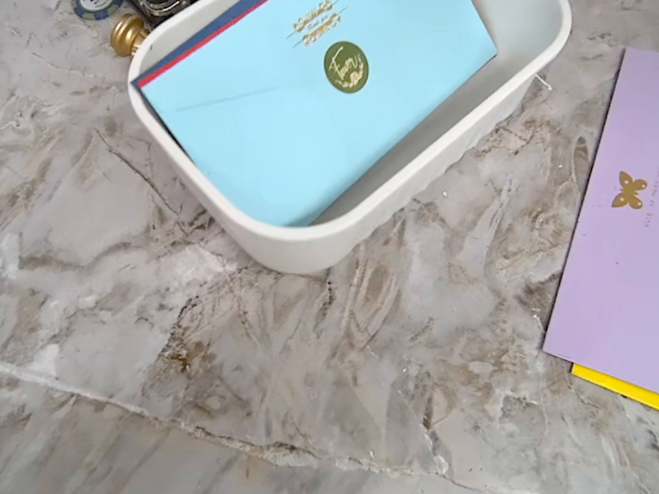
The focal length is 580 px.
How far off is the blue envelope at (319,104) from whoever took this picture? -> 33.0 cm
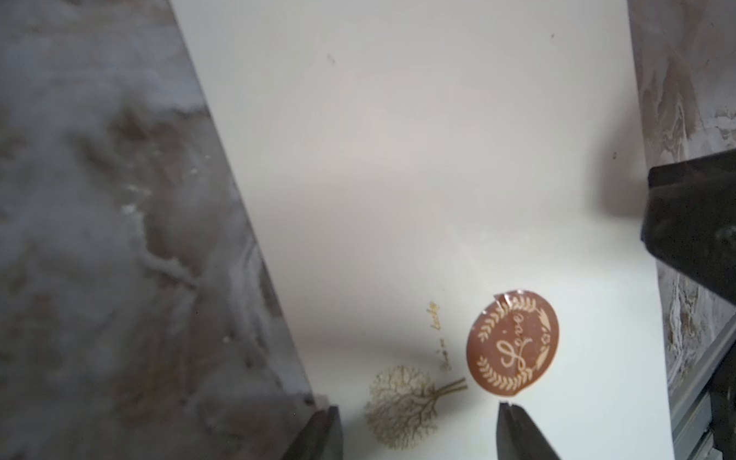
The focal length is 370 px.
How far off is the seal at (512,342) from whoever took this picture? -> 11.7 cm
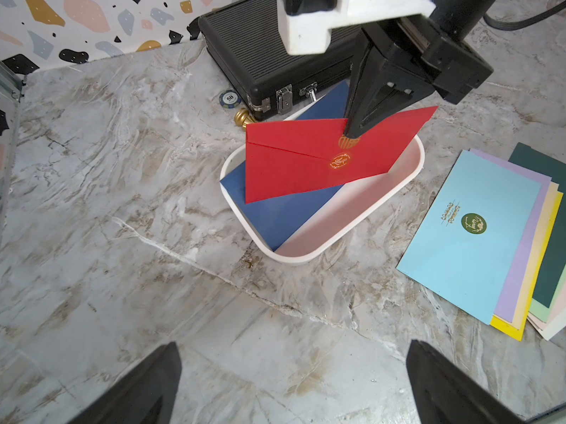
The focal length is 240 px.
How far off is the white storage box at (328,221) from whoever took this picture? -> 32.5 cm
